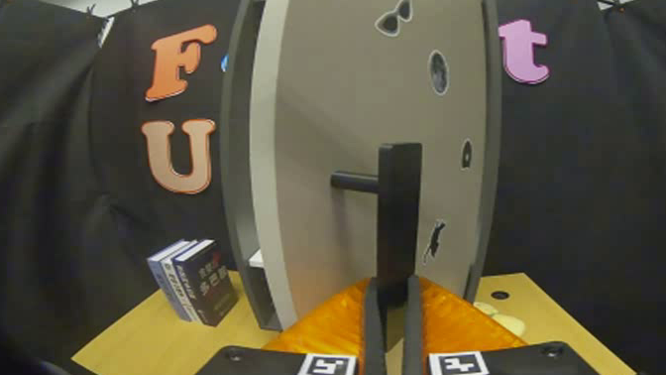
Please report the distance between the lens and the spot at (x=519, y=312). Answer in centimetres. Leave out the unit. 77.2
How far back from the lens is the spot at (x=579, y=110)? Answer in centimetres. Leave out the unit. 85.4
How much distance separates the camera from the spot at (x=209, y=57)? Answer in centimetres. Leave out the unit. 93.9
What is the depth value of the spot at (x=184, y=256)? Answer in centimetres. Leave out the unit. 70.1
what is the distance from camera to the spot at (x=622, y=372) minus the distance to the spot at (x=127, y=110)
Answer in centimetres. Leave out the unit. -61.7
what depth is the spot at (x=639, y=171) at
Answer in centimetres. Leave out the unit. 75.6
